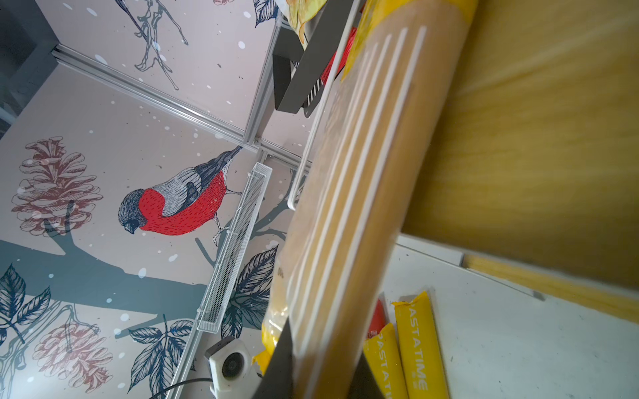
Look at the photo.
Image-frame vertical shift to point the gripper at the yellow wrapper at column 422, row 364 = down
TCP lateral offset to the yellow wrapper at column 422, row 364 = 17.6 cm to the right
the yellow wrapper at column 422, row 364 forward separation from the gripper tips along the tool axis = 15.0 cm
